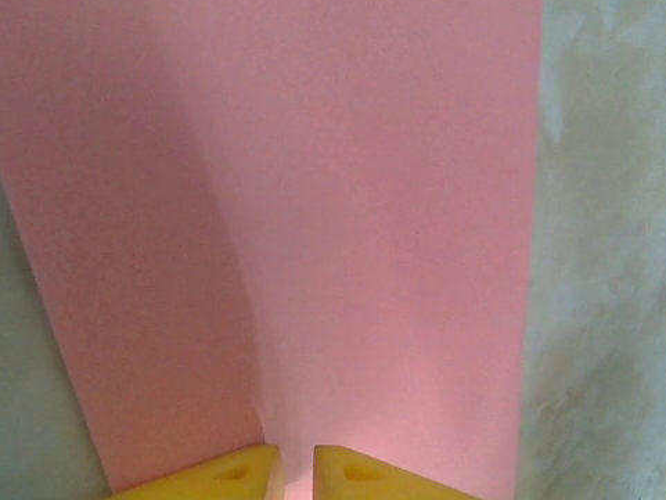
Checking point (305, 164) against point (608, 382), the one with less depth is point (305, 164).
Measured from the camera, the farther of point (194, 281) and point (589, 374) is point (589, 374).
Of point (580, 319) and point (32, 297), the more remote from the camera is point (580, 319).
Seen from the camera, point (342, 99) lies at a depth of 0.08 metres.
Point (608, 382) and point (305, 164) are 0.15 metres apart.
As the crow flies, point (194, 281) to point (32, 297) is 0.02 metres.
